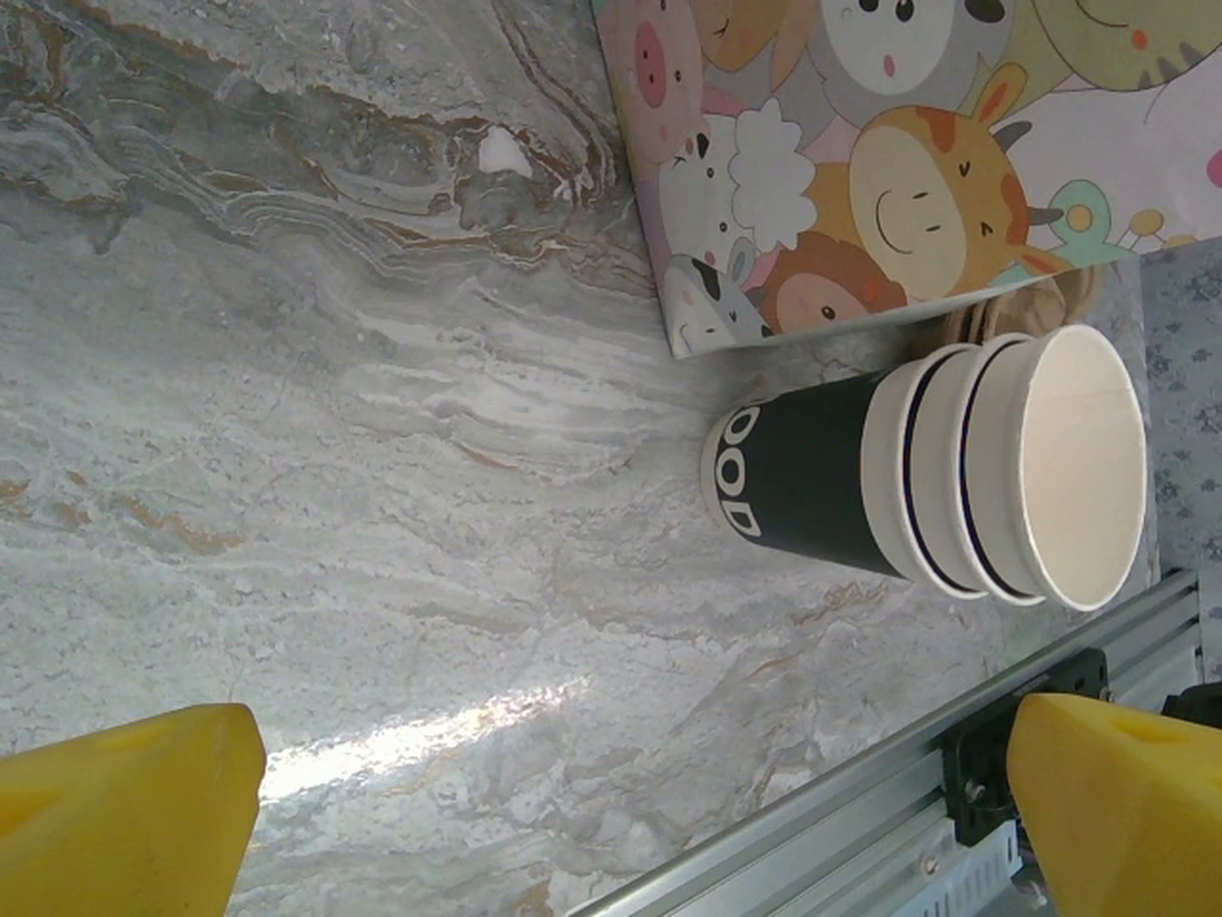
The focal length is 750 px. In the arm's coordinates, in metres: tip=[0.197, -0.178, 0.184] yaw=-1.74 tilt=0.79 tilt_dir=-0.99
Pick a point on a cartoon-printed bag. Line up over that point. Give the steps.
Cartoon-printed bag: at (850, 163)
Spot straight below the gripper: (304, 598)
Offset right in the picture ≈ 0.118 m
Offset up in the picture ≈ 0.126 m
Picture right, in the arm's axes = (cos(yaw), sin(yaw)) = (cos(-1.74), sin(-1.74)) = (-0.168, -0.986)
Picture up, in the arm's axes = (-sin(yaw), cos(yaw)) = (0.986, -0.168)
Move = offset right × picture right + offset up × picture up = 0.118 × (-0.168, -0.986) + 0.126 × (0.986, -0.168) = (0.104, -0.138) m
Target = tip + move = (0.197, -0.178) + (0.104, -0.138) = (0.301, -0.316) m
Length of the move = √(0.104² + (-0.138)²) = 0.173 m
Lined up before the move (within 0.02 m)? 0.173 ≥ 0.02, so no
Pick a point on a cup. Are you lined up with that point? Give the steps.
Cup: at (1054, 449)
Spot straight below the gripper: (304, 598)
Offset right in the picture ≈ 0.197 m
Offset up in the picture ≈ 0.047 m
Picture right, in the arm's axes = (cos(yaw), sin(yaw)) = (cos(-1.74), sin(-1.74)) = (-0.168, -0.986)
Picture up, in the arm's axes = (-sin(yaw), cos(yaw)) = (0.986, -0.168)
Move = offset right × picture right + offset up × picture up = 0.197 × (-0.168, -0.986) + 0.047 × (0.986, -0.168) = (0.013, -0.202) m
Target = tip + move = (0.197, -0.178) + (0.013, -0.202) = (0.210, -0.380) m
Length of the move = √(0.013² + (-0.202)²) = 0.202 m
Lined up (within 0.02 m)? 0.202 ≥ 0.02, so no
